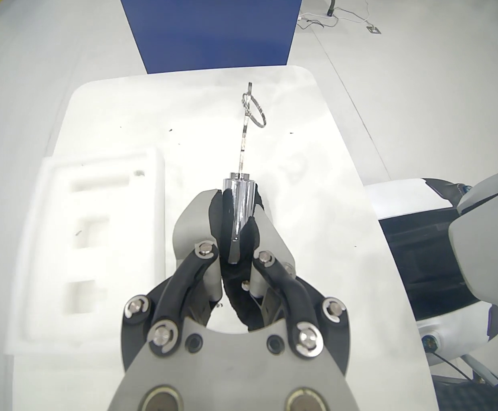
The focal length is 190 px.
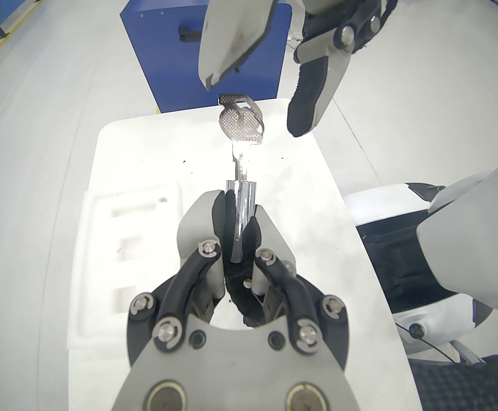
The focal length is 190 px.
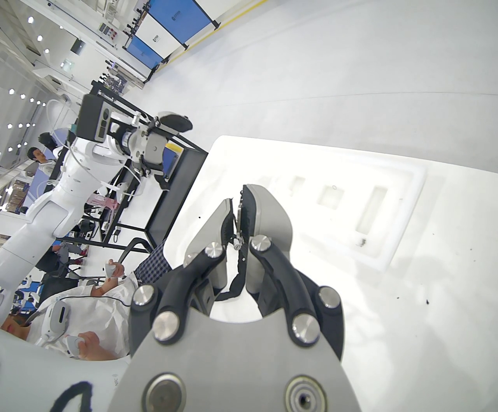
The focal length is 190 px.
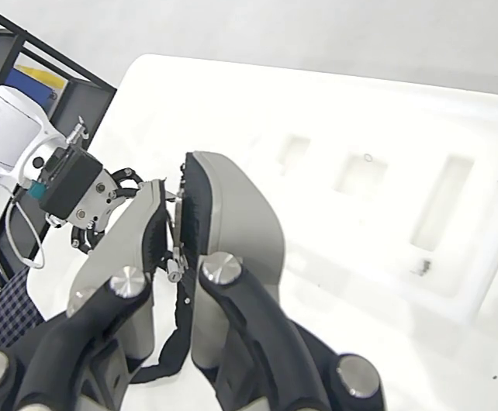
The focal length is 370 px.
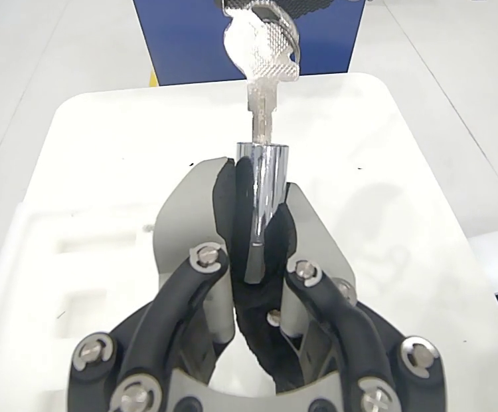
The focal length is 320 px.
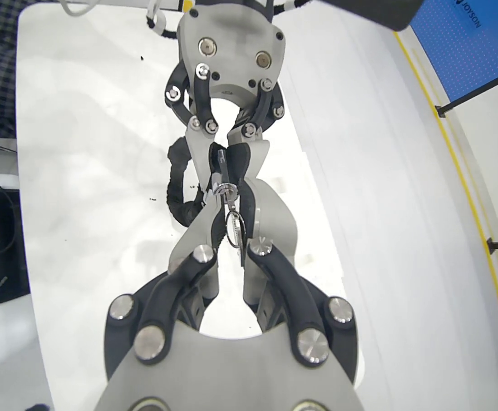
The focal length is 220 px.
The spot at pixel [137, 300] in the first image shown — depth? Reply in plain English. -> That's 7.0 cm.
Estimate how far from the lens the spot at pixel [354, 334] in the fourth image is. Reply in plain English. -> 42.9 cm, roughly.
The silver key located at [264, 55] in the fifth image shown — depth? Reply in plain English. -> It's 10.6 cm away.
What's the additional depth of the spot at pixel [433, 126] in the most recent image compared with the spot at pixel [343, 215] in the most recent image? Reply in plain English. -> Just about 71.7 cm.
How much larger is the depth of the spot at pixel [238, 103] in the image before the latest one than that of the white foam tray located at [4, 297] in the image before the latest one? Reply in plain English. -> Around 20.6 cm, I think.
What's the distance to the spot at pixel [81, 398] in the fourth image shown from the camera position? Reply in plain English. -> Depth: 6.3 cm.
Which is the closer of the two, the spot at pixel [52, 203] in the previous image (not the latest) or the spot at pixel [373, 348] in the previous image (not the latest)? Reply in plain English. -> That's the spot at pixel [373, 348] in the previous image (not the latest).
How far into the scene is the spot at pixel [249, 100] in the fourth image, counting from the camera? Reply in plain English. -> Looks like 57.2 cm.
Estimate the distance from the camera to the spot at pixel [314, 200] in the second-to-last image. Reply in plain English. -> About 44.2 cm.
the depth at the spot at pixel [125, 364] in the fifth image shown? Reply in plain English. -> Its depth is about 6.9 cm.
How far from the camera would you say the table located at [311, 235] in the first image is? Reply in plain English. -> The depth is 32.4 cm.
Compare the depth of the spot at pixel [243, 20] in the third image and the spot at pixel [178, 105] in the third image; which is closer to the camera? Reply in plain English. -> The spot at pixel [243, 20] in the third image, by the look of it.
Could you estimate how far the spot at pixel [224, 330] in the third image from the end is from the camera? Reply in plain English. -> Estimated at 8.5 cm.
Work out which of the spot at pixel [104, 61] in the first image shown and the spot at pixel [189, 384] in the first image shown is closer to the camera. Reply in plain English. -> The spot at pixel [189, 384] in the first image shown is closest.
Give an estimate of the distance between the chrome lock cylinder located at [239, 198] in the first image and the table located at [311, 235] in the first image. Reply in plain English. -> That's roughly 24.4 cm.
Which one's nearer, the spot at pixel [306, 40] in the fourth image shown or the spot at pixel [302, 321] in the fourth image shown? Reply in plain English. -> It looks like the spot at pixel [302, 321] in the fourth image shown is nearer.
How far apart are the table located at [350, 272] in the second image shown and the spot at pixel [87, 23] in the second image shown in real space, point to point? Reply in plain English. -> Straight line: 371.9 cm.
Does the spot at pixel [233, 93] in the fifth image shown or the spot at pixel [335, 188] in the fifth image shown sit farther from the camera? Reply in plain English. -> The spot at pixel [233, 93] in the fifth image shown is farther.
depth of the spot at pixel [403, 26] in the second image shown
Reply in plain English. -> 209.8 cm, roughly.
